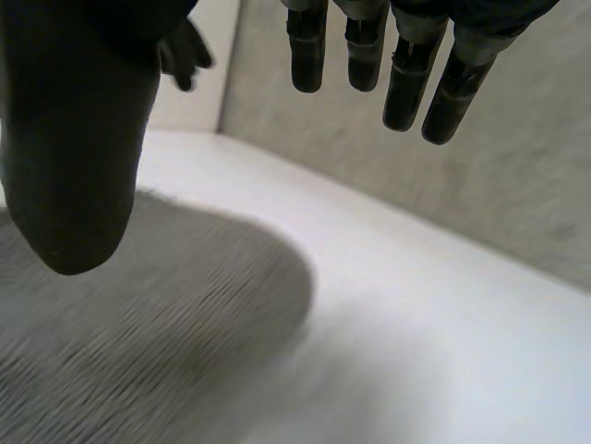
Which of these is closer to the viewer: pixel [407, 331] or pixel [506, 122]?

pixel [407, 331]

Work out how far pixel [506, 122] is from pixel [307, 211]. I need it in inches. Leave out the unit.

13.5

What's the distance between pixel [314, 234] and pixel [476, 290] in inches? Leave out the unit.

8.5

Which object has the greater depth, pixel [307, 211] or pixel [314, 234]?

pixel [307, 211]

From the camera's viewpoint, is pixel [510, 155] closer in than pixel [476, 290]? (Y/N)

N

Guess how far pixel [365, 270] is from the lens. I need it in inches. Leave out the unit.

17.2

how far pixel [407, 331] from pixel [365, 270]
I need it in inches. Leave out the unit.

4.2

